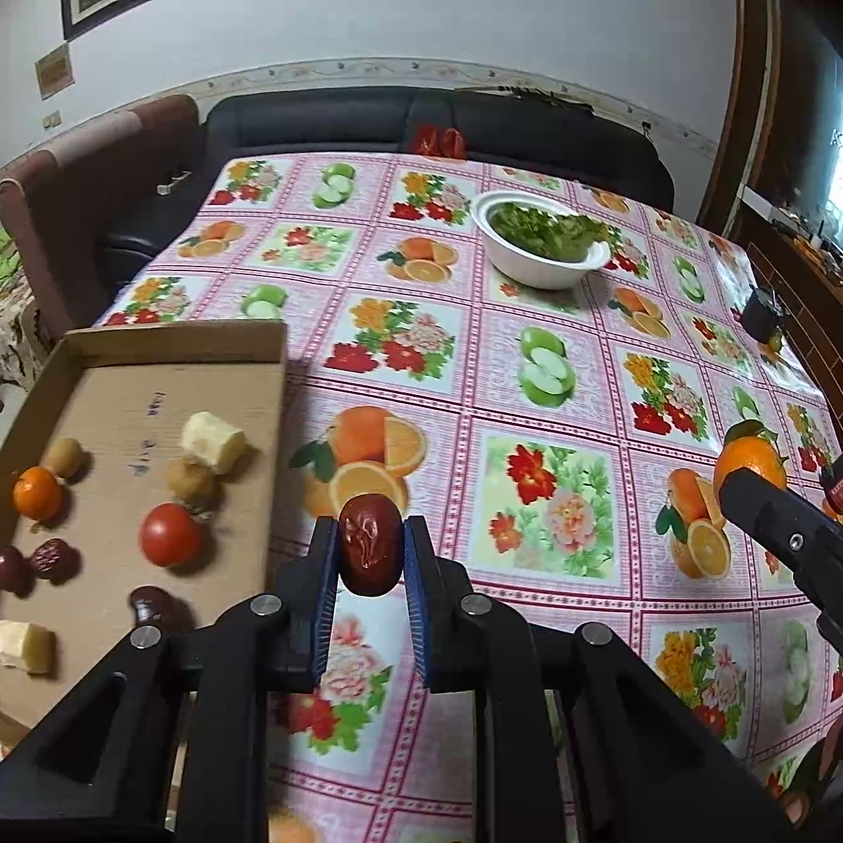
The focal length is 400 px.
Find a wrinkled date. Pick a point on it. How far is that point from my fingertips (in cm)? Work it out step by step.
Where the fingertips would meet: at (368, 529), depth ≈ 13.1 cm
Wrinkled date: at (369, 519), depth ≈ 11.6 cm
Forward = object depth - fingertip depth = 11.6 - 13.1 = -1.5 cm
Right of the fingertips ≈ 0.0 cm
Down from the fingertips ≈ -0.7 cm
Distance = sqrt(forward^2 + right^2 + down^2) = sqrt((-1.5)^2 + 0.0^2 + (-0.7)^2) = 1.7 cm
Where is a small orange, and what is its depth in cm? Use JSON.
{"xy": [37, 496], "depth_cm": 18.4}
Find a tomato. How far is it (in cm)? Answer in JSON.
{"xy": [170, 537], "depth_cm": 17.8}
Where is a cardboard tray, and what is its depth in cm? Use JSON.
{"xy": [120, 390], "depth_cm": 27.0}
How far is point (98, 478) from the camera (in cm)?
22.2
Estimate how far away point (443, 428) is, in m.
0.261
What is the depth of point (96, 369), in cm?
28.5
